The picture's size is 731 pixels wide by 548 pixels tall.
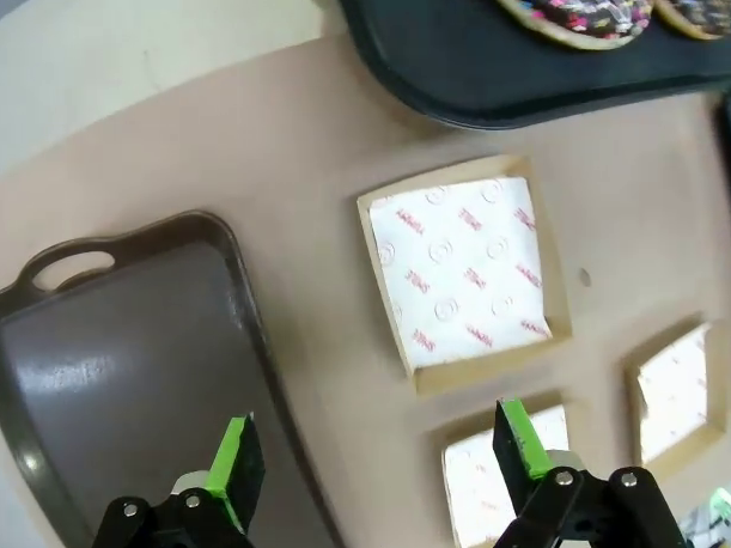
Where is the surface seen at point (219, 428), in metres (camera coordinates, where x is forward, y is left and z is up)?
(0.313, 0.115, -0.121)

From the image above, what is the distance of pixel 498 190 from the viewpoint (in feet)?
1.034

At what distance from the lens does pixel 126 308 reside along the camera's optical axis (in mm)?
301

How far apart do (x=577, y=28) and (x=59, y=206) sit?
1.464ft

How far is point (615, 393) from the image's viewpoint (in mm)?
340

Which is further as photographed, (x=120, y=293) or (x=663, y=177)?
(x=663, y=177)

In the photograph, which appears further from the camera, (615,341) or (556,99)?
(615,341)

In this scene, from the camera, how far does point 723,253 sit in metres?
0.341

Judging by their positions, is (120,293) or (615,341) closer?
(120,293)

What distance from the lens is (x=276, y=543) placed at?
0.325m

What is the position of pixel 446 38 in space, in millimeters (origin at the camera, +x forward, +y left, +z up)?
(292, -61, 179)

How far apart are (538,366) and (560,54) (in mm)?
262

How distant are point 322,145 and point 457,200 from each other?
0.107m

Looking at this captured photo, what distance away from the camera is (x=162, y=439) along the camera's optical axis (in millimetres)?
310

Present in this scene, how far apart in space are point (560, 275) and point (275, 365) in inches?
8.73

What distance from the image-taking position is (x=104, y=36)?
0.936 ft

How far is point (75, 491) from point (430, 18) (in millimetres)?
515

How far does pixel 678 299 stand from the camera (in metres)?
0.339

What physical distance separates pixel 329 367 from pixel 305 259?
8.3 cm

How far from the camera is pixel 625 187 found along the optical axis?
0.326 metres

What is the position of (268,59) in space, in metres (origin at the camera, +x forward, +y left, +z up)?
(0.298, 0.074, 0.164)
